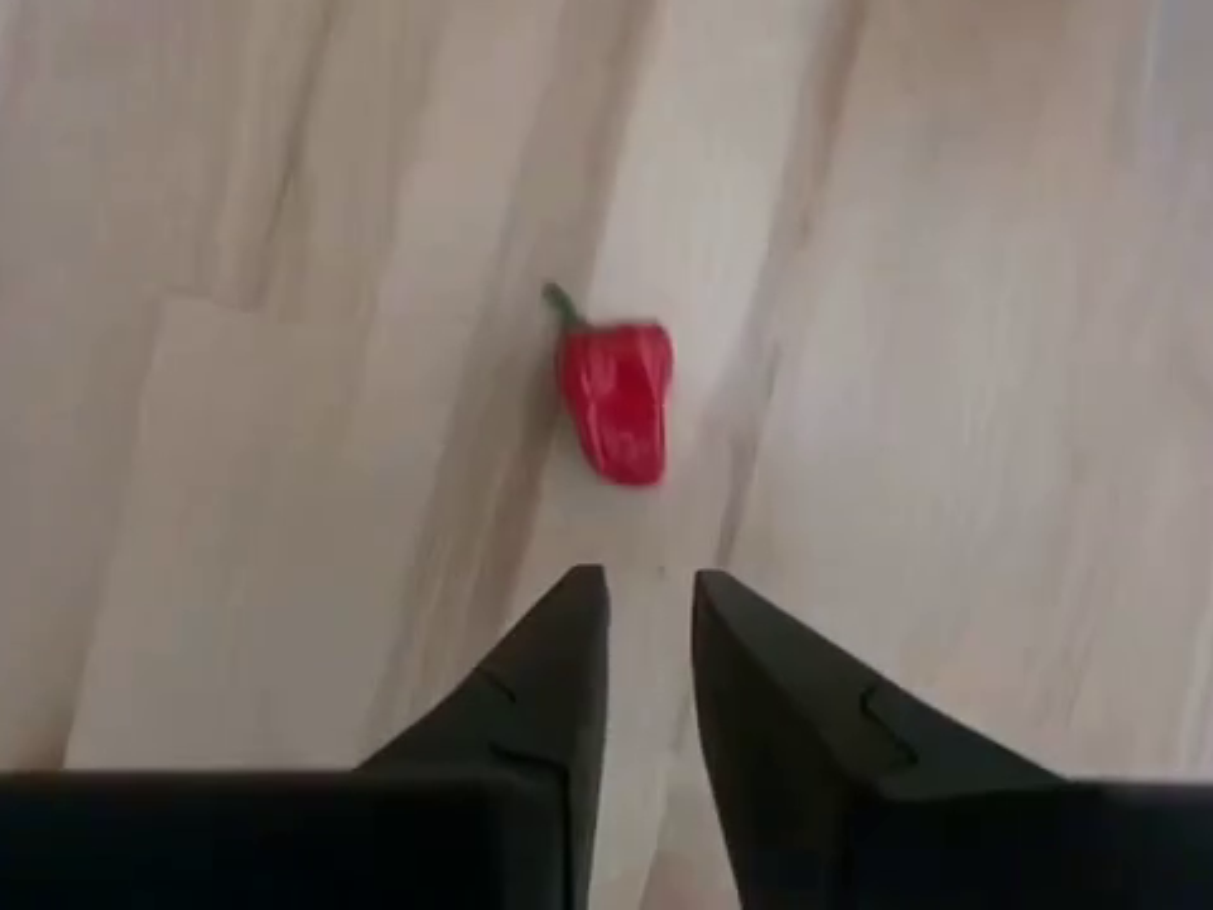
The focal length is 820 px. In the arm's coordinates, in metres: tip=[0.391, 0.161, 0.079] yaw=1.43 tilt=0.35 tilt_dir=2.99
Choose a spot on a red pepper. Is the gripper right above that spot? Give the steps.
Red pepper: at (617, 352)
Spot straight below the gripper: (624, 536)
Offset right in the image: about -0.002 m
Offset up in the image: about 0.041 m
Image right, in the arm's axes = (cos(yaw), sin(yaw)) = (cos(1.43), sin(1.43)) = (0.140, 0.990)
Image up, in the arm's axes = (-sin(yaw), cos(yaw)) = (-0.990, 0.140)
Move = offset right * image right + offset up * image up = -0.002 * (0.140, 0.990) + 0.041 * (-0.990, 0.140) = (-0.041, 0.004) m
Target = tip + move = (0.391, 0.161) + (-0.041, 0.004) = (0.350, 0.165) m
Length of the move = sqrt((-0.041)^2 + 0.004^2) = 0.041 m
Lined up (within 0.02 m)? 0.041 >= 0.02, so no
